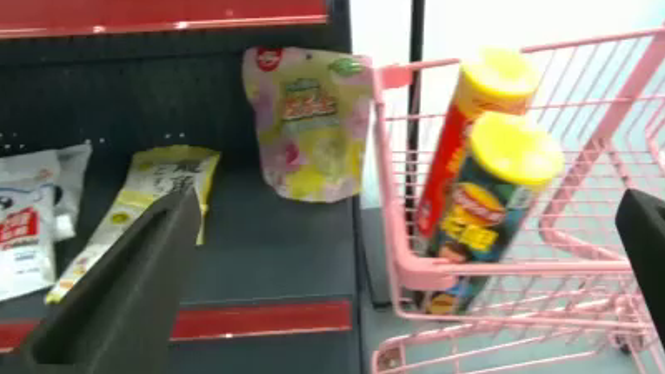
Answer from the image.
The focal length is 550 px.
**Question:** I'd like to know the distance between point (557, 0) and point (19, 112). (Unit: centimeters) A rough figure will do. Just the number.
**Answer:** 220

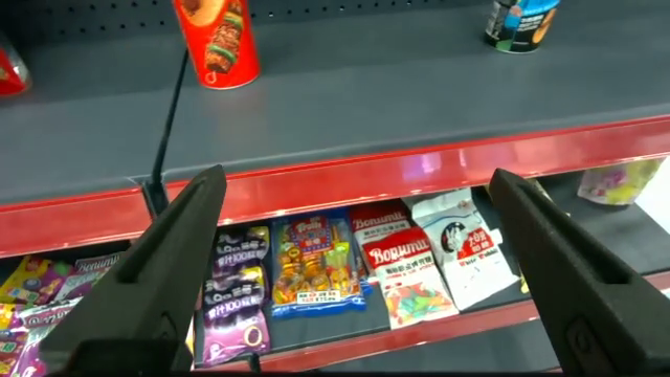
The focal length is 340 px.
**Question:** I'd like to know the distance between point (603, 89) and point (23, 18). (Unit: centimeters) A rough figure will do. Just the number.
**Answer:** 68

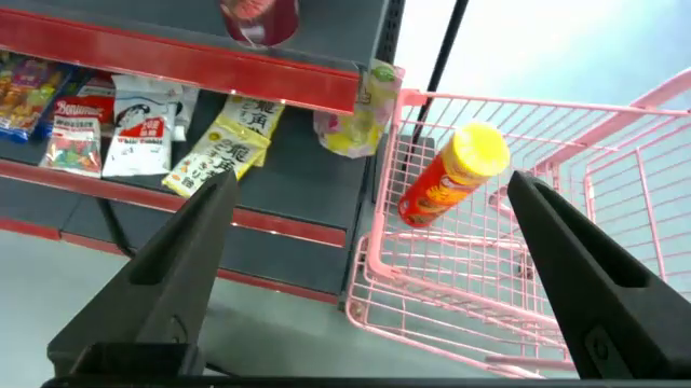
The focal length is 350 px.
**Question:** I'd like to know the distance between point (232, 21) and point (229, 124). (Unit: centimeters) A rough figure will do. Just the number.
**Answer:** 48

